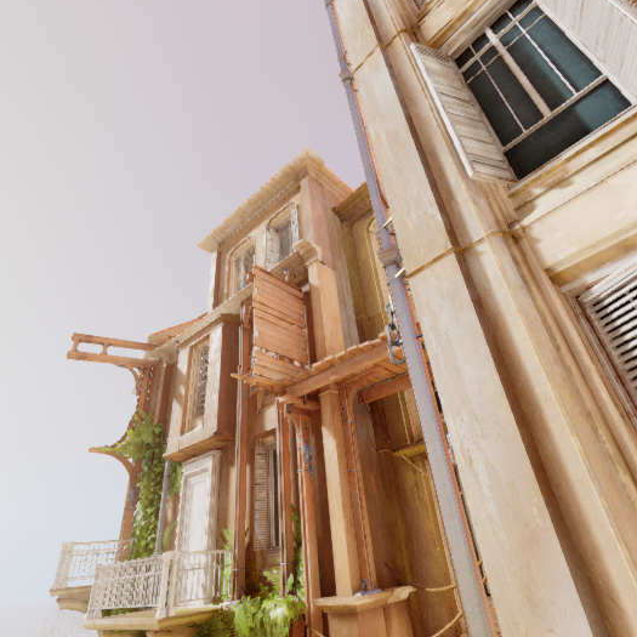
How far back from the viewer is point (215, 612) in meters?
8.62

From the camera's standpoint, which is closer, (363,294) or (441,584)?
(441,584)

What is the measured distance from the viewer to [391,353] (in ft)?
13.6

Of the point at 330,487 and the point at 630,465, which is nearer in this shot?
the point at 630,465

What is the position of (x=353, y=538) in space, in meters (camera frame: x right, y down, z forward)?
(0.68, 4.24, 7.64)

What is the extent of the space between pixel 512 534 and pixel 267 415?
8.79 meters

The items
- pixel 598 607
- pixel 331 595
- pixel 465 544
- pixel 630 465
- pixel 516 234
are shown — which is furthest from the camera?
pixel 331 595

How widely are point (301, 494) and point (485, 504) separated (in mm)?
6635

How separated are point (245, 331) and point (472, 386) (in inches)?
401

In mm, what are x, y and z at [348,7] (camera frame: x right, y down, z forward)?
(520, -5368, 6530)

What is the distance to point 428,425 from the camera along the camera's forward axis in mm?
3272

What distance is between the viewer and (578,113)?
3.45 m

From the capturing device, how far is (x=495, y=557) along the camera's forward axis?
96.1 inches

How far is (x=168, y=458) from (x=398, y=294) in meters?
11.1

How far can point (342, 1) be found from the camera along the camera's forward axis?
6.80 m

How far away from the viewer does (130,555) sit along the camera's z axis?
12.3m

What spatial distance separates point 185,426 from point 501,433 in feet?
38.4

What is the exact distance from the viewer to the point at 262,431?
1063cm

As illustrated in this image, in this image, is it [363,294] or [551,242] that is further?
[363,294]

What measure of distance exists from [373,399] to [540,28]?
772cm

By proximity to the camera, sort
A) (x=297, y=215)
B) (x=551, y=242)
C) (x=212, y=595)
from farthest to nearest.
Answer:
(x=297, y=215) → (x=212, y=595) → (x=551, y=242)

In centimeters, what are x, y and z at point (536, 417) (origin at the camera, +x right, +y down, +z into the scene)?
(146, 66, 258)

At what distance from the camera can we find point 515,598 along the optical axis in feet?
7.56
